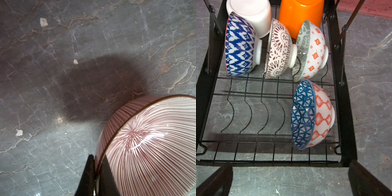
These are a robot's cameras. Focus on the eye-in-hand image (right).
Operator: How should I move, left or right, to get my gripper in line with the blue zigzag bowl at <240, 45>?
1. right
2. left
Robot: 2
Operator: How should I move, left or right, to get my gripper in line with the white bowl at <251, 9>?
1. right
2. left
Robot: 2
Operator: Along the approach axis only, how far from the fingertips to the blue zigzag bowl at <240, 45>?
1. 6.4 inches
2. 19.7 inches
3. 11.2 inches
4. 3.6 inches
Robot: 1
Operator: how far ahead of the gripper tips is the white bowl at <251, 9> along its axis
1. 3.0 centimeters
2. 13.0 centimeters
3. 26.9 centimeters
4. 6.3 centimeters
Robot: 3
